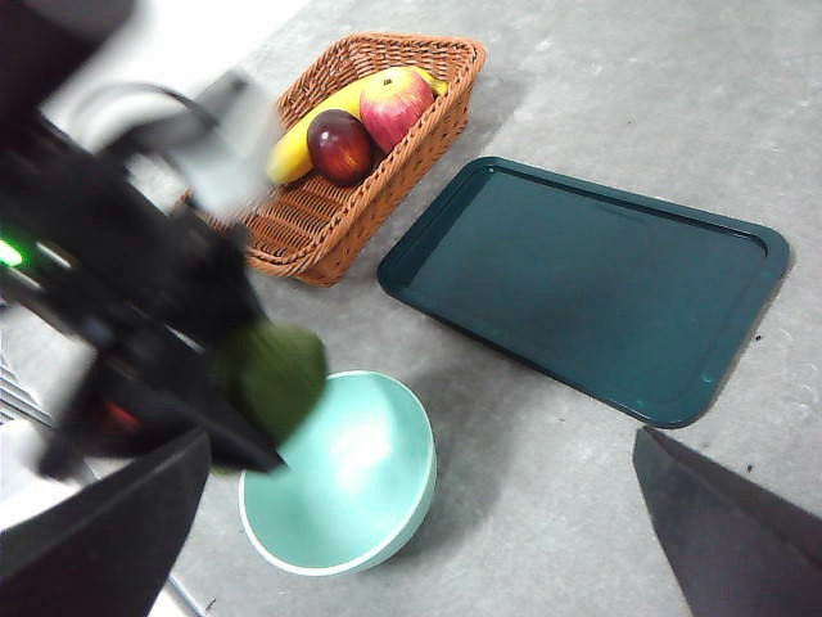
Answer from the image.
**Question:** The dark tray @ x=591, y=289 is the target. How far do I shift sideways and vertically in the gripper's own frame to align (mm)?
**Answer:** 121 to the right / 66 down

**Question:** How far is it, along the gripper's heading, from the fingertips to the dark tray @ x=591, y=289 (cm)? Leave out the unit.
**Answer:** 28.4

